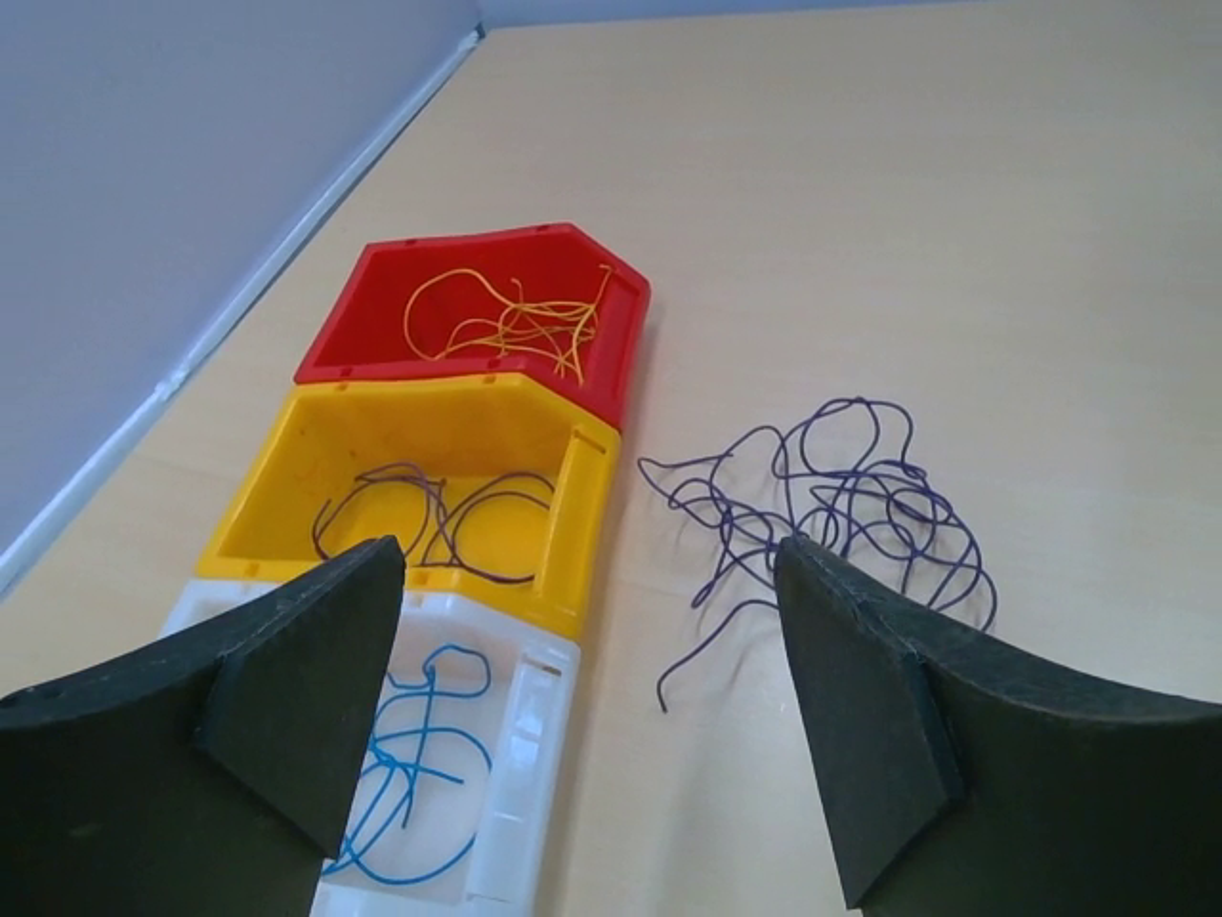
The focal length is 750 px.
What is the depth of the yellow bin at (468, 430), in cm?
38.1
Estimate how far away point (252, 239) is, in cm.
63.0
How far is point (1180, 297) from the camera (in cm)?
40.7
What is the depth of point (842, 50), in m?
0.632
